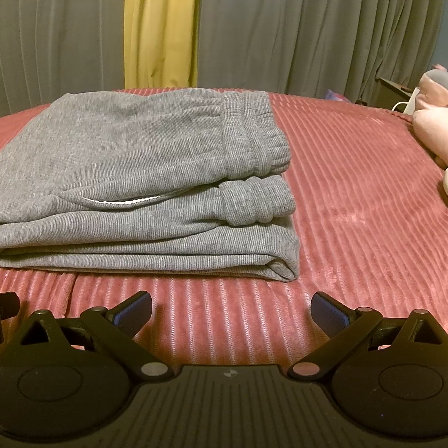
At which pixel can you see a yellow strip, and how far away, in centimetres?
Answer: (160, 41), 82.4 cm
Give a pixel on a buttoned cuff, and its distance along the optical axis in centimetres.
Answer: I don't see a buttoned cuff.
